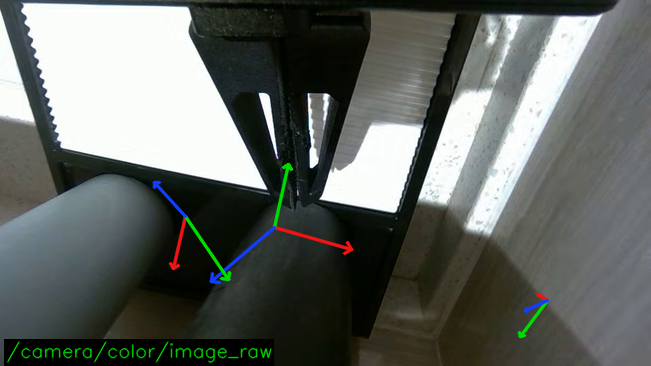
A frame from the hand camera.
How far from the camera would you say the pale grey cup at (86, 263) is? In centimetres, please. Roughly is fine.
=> 16cm.
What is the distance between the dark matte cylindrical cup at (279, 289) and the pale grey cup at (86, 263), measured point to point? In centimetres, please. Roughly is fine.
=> 10cm.
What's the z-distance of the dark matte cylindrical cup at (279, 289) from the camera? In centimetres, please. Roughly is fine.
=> 14cm.
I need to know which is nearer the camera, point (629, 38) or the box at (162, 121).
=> Point (629, 38).
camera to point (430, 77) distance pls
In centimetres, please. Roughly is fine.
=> 15cm.
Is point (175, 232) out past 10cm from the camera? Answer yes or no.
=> Yes.
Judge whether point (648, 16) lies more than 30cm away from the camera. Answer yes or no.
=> No.
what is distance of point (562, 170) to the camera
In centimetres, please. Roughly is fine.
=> 15cm.
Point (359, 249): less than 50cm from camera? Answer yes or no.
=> Yes.
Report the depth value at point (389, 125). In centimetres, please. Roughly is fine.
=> 16cm.
